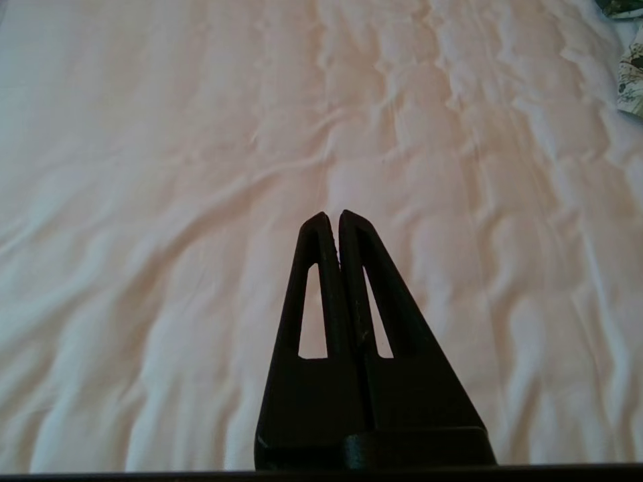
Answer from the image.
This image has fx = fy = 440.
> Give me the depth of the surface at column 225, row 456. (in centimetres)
Looks like 24.3cm.
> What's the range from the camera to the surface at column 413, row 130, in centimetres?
Depth: 38.7cm.
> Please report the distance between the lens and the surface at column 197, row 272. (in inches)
Looks like 11.7in.
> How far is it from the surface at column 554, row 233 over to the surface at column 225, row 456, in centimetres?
I get 27.7cm.
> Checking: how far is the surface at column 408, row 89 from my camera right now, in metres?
I'd estimate 0.417m.
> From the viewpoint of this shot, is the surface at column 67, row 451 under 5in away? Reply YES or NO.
NO
